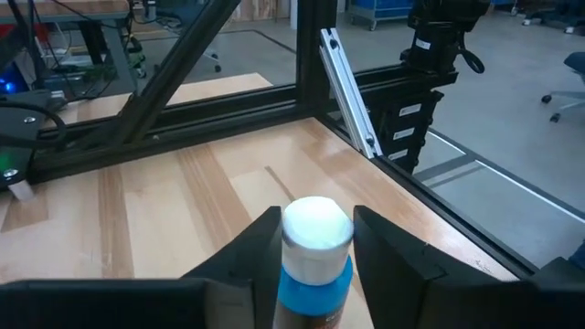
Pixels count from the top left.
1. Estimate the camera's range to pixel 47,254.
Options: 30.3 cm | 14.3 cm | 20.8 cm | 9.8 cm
20.8 cm
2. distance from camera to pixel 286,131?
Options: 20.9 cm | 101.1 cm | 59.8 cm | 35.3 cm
35.3 cm
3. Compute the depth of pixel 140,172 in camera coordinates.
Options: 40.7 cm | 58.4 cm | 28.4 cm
28.4 cm
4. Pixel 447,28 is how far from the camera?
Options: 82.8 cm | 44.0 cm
44.0 cm
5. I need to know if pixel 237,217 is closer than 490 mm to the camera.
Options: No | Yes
Yes
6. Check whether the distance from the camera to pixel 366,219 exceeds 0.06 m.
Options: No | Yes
Yes
